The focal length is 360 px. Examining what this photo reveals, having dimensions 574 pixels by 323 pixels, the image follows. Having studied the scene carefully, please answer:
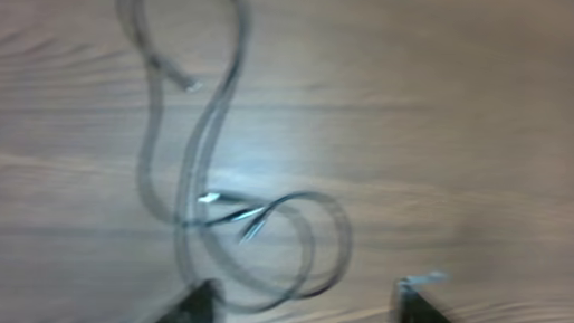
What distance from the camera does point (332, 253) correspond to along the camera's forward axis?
45.2 centimetres

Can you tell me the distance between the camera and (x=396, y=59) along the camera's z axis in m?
0.512

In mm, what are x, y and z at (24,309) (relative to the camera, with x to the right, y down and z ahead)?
(-251, 141, 357)

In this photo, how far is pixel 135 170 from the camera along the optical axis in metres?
0.399

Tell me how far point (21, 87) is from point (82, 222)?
0.480 ft

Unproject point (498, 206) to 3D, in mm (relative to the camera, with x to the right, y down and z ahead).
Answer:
(329, 69, 538)

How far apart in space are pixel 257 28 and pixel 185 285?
1.032ft

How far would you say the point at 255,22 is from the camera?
45.7cm

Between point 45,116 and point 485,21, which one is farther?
point 485,21

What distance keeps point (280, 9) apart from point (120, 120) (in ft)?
0.778

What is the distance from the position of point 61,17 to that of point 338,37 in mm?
319

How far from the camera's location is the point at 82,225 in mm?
379

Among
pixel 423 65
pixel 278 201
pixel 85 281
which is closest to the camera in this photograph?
pixel 85 281

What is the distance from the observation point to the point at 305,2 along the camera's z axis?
0.481m

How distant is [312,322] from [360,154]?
0.721 feet

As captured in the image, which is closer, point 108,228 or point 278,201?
point 108,228

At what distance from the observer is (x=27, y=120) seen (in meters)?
0.376

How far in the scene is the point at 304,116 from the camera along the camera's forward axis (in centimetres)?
46.1

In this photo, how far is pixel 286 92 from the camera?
458 mm

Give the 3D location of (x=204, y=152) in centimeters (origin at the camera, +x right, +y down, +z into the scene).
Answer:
(-9.3, -1.0, 42.2)

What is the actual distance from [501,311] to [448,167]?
0.775 ft

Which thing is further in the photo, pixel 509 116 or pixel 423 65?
pixel 509 116

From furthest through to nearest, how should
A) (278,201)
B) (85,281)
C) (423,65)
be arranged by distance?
(423,65) → (278,201) → (85,281)
